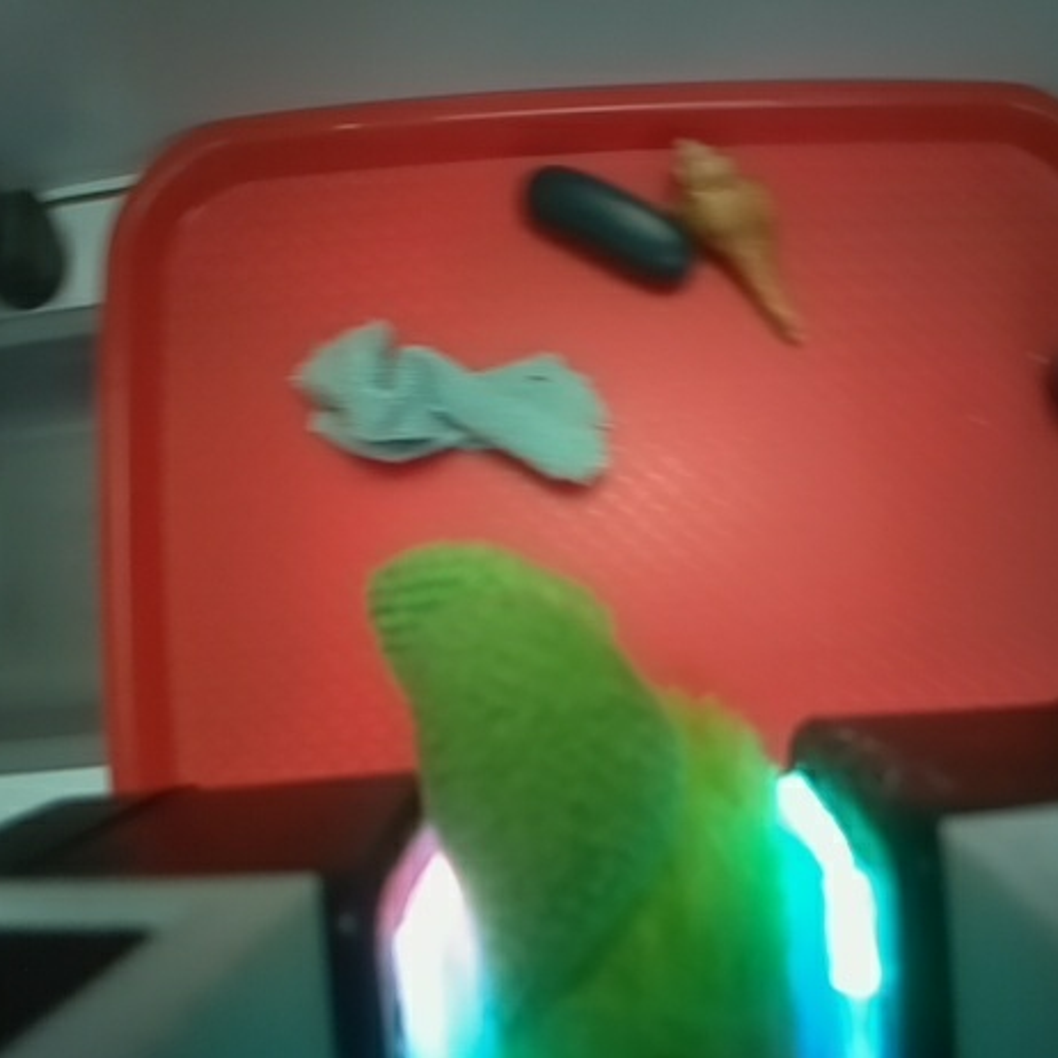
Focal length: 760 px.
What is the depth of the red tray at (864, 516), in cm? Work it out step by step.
True size ≈ 35.2 cm
Opposite edges: (105, 456), (1051, 397)
Size in pixels = √((1051 - 105)² + (456 - 397)²) = 948 px
Depth = focal length × true size / size in pixels = 760 × 35.2 / 948 = 28.2 cm
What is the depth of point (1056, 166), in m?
0.29
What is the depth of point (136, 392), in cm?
25.9
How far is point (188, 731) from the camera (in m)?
0.26
